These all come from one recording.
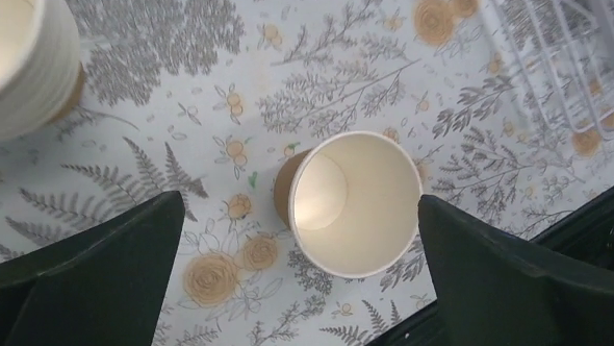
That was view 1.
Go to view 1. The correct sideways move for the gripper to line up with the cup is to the left.
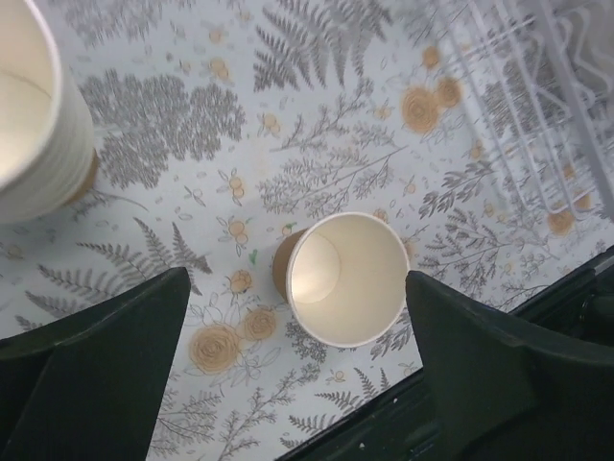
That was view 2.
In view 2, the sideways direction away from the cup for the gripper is right.
